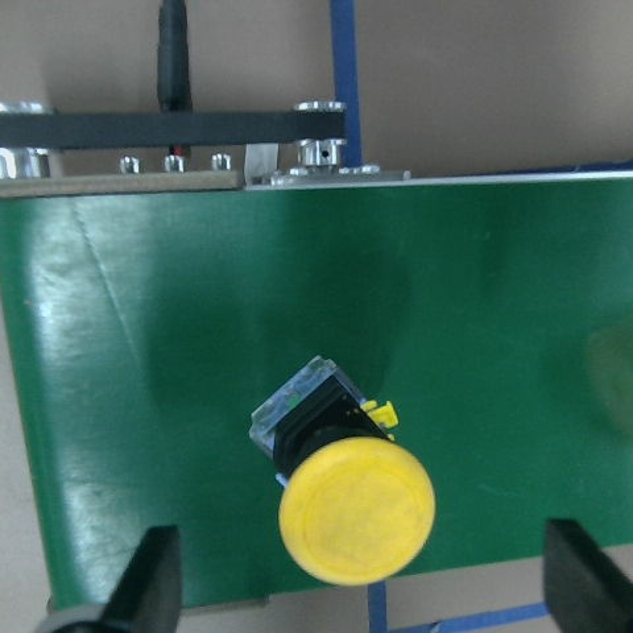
1. What left/right and up/down correction puts the yellow button dead ahead of the jaws, in millimeters? Roughly is fine.
left 0 mm / up 8 mm
